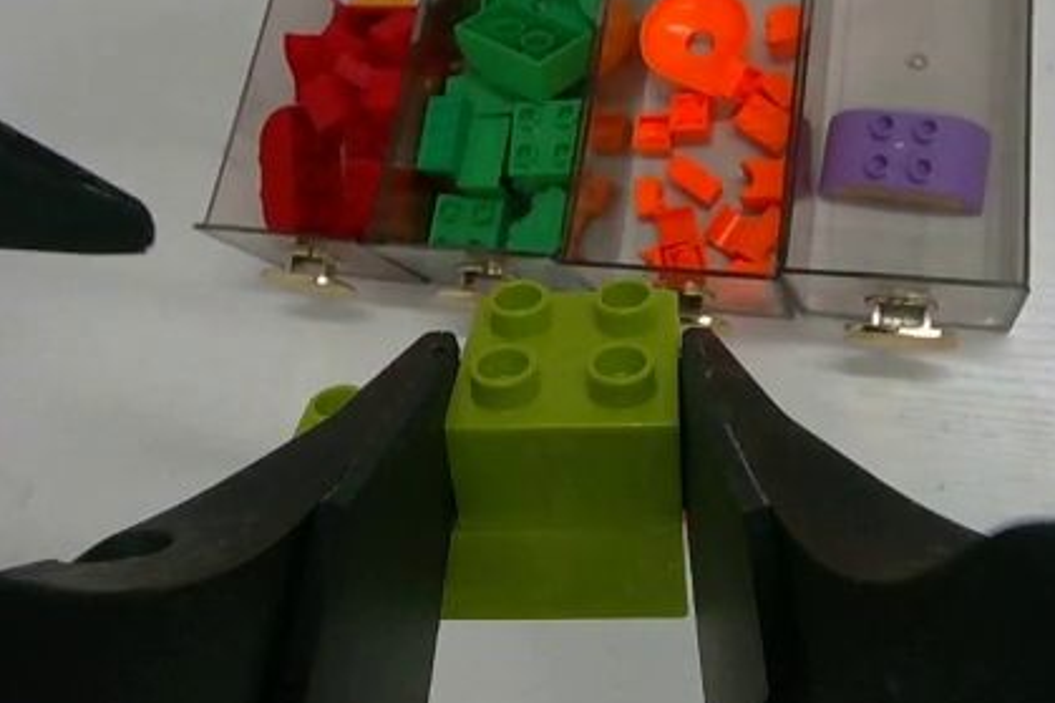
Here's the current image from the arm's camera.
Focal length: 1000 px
What's farther from the viewpoint: the small square olive-green brick near column 565, row 399 or the purple round lego near column 922, row 160? The purple round lego.
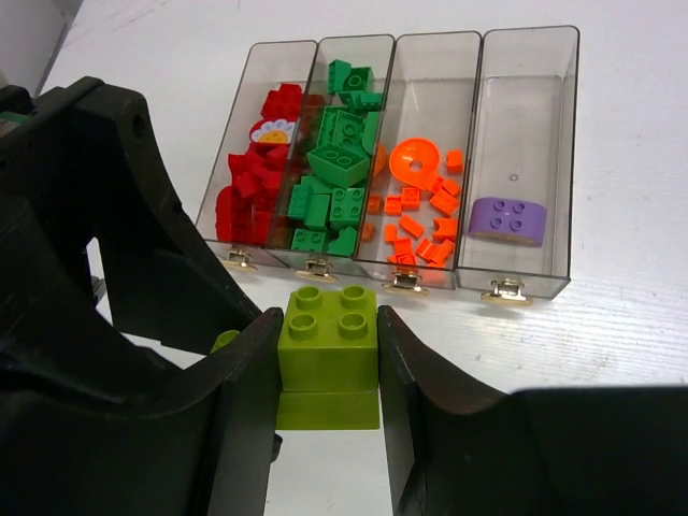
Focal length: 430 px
What's farther from the viewpoint: the purple round lego near column 514, row 220 or the lime brick near column 304, row 411? The purple round lego.
